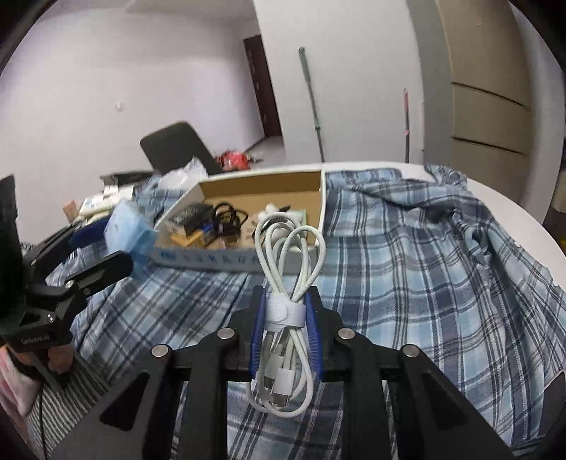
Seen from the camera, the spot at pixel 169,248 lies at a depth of 247mm.
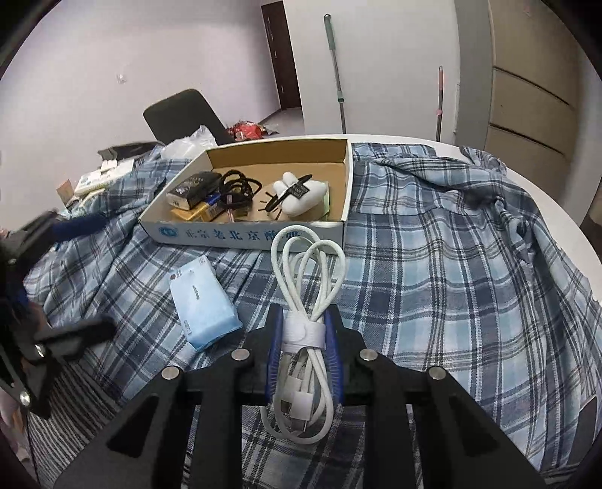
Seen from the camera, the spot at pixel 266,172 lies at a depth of 329mm.
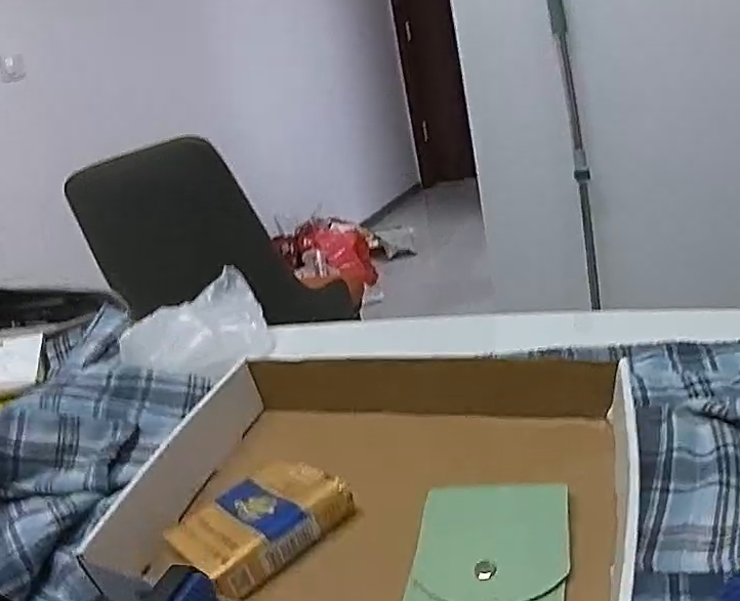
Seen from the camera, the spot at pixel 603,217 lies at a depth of 1351mm.
